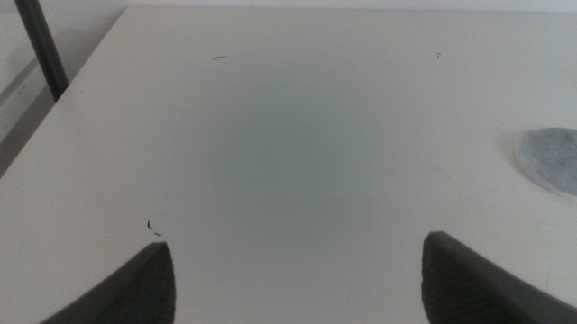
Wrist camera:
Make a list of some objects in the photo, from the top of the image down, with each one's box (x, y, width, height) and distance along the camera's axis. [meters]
1. black pole: [14, 0, 55, 101], 0.365 m
2. gray round cloth: [516, 128, 61, 72], 0.328 m

